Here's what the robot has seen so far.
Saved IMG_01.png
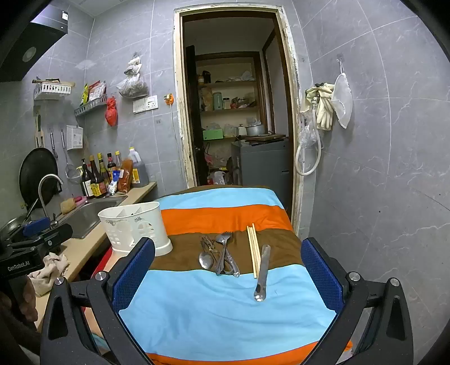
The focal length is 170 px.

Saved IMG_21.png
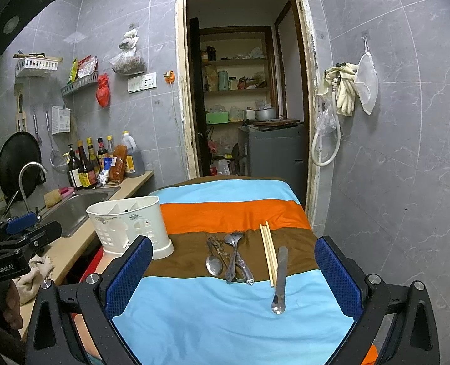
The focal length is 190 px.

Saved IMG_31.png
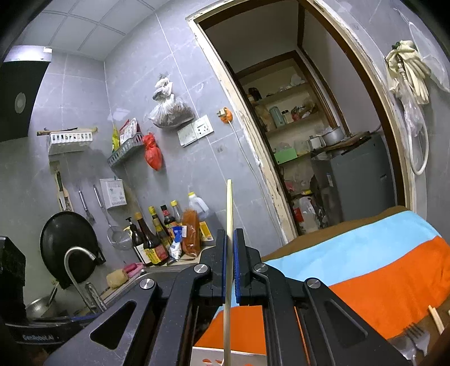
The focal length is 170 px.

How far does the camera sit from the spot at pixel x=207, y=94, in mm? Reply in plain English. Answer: 697mm, roughly.
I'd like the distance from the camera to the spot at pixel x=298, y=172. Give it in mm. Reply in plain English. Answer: 1866mm from the camera.
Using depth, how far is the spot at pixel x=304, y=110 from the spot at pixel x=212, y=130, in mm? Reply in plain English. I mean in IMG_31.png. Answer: Around 1513mm, point to point.
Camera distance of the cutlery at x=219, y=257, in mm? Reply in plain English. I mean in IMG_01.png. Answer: The cutlery at x=219, y=257 sits about 369mm away.
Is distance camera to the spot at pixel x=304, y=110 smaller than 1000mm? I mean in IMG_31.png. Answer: No
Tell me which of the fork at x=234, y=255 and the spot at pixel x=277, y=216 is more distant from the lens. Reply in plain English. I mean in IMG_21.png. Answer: It would be the spot at pixel x=277, y=216.
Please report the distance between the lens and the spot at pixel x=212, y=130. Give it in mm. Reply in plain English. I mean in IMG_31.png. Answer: 723mm, roughly.
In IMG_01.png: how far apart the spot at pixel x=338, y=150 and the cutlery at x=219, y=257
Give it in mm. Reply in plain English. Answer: About 806mm.
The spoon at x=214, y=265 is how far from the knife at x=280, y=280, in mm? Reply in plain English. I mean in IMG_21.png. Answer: My estimate is 126mm.
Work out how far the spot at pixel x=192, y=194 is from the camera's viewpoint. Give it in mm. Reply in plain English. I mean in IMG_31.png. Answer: Maybe 750mm.
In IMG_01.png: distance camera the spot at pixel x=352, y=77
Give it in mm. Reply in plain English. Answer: That's 489mm.
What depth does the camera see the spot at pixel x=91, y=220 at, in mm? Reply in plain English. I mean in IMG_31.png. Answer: Approximately 643mm.
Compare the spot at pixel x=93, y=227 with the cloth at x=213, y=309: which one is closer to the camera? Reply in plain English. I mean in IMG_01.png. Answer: The cloth at x=213, y=309 sits closer.
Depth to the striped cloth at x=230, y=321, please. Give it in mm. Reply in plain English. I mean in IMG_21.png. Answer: Approximately 228mm.
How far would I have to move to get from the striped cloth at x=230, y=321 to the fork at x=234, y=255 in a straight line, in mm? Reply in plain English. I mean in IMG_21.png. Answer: roughly 151mm
